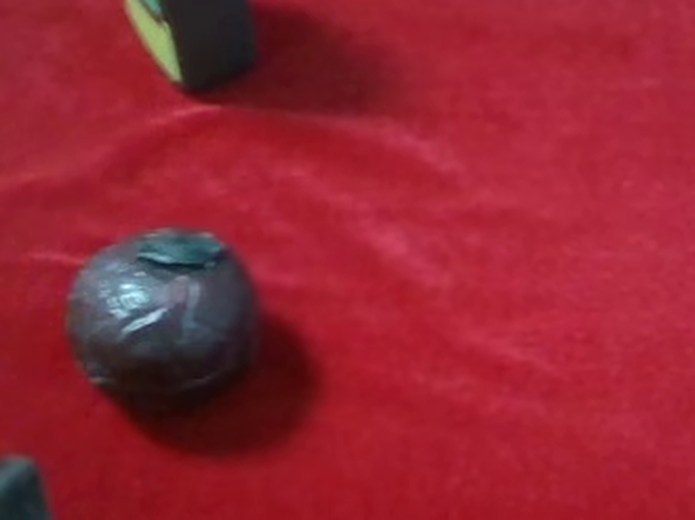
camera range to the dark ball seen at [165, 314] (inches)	15
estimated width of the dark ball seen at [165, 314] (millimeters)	56
